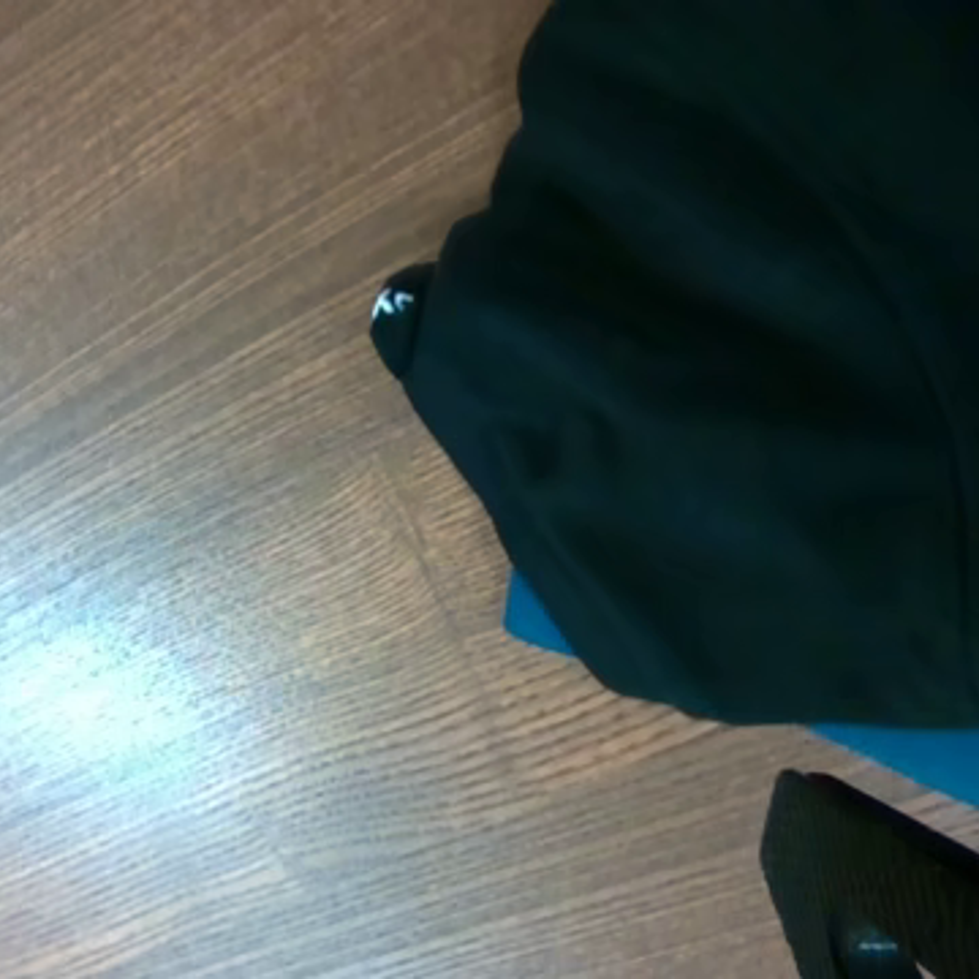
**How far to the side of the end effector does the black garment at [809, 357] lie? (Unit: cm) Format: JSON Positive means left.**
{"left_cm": -9.6}

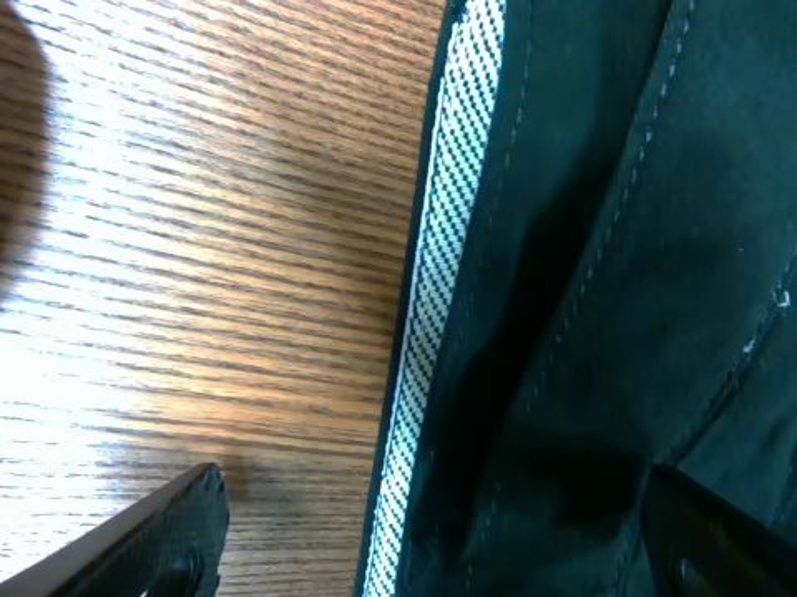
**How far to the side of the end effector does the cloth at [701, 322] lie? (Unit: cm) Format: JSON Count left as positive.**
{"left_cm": -5.9}

